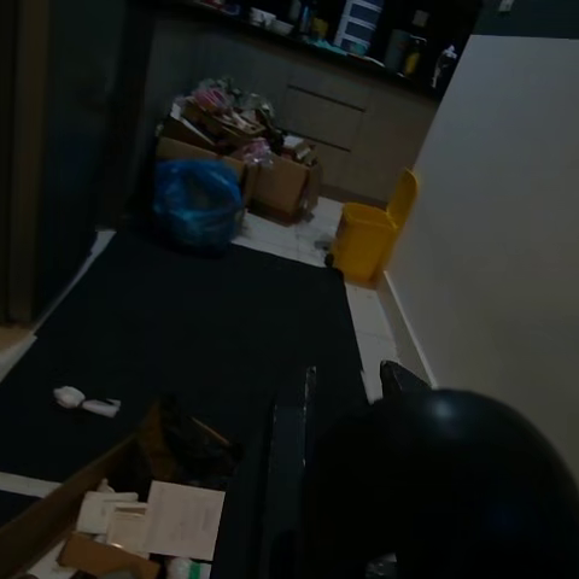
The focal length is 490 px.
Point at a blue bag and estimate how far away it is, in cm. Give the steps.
Pixel: (198, 204)
Edge pixels: (153, 205), (241, 205)
Span in pixels = 241 - 153 = 88 px
Actual span ≈ 30.2 cm
Depth = focal length × actual span / span in pixels = 490 × 30.2 / 88 = 168.2 cm
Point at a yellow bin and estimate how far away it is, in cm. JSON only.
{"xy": [370, 253], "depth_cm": 185.6}
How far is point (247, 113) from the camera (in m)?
2.202
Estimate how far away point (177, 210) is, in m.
1.664
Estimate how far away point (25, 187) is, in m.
0.969
